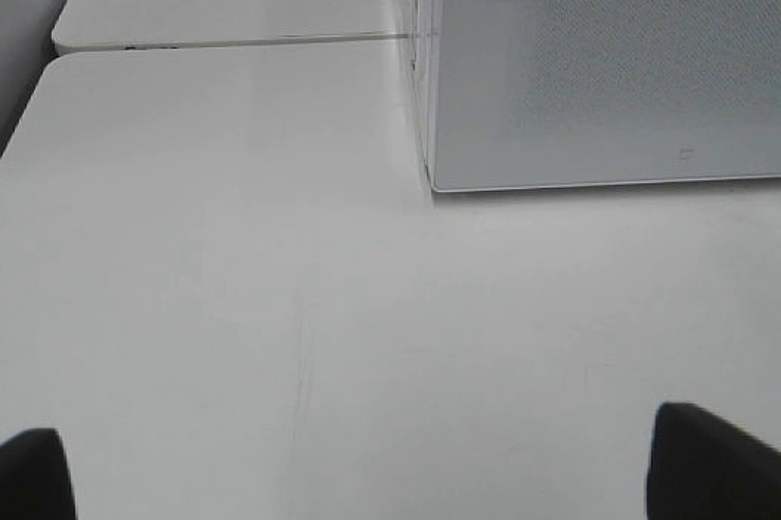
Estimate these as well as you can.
How far left or right of the fingertips is the microwave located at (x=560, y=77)? Roughly is fine.
right 13cm
Estimate the camera's range to the microwave. Roughly is fine.
approximately 46cm
Up or down in the image to point at the microwave?
up
